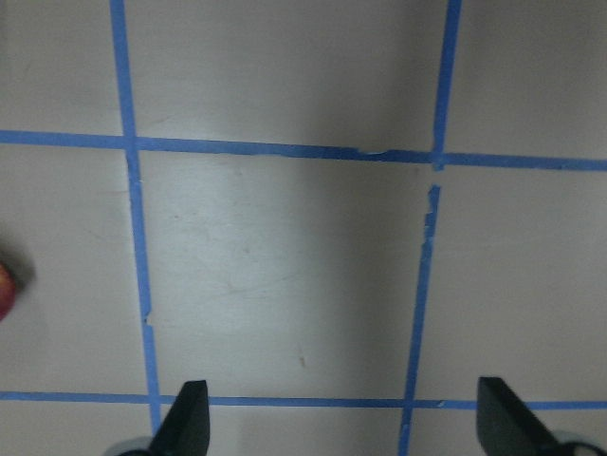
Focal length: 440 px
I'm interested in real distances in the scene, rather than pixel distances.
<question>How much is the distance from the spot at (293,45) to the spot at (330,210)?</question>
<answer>About 5.0 in.</answer>
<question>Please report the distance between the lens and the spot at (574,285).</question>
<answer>Estimated at 15.3 in.</answer>
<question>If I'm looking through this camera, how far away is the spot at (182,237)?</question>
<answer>Somewhere near 14.3 in.</answer>
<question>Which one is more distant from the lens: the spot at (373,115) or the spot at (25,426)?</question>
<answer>It's the spot at (25,426).</answer>
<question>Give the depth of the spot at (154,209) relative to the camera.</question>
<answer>The camera is 13.9 in from the spot at (154,209).</answer>
